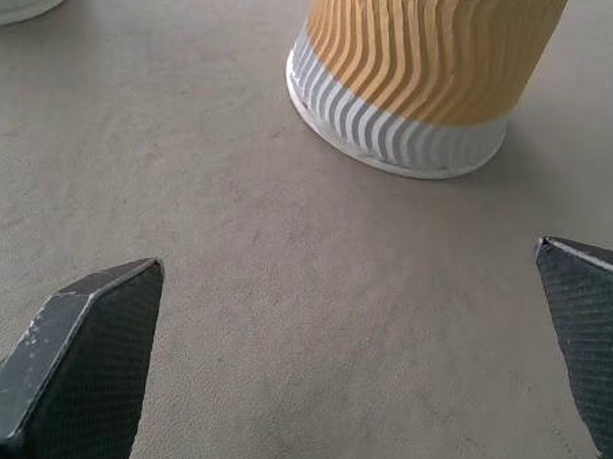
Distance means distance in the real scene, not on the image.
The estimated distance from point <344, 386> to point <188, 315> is 4 centimeters.
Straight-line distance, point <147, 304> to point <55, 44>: 13 centimeters.
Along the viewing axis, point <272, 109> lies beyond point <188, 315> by 5 centimeters.
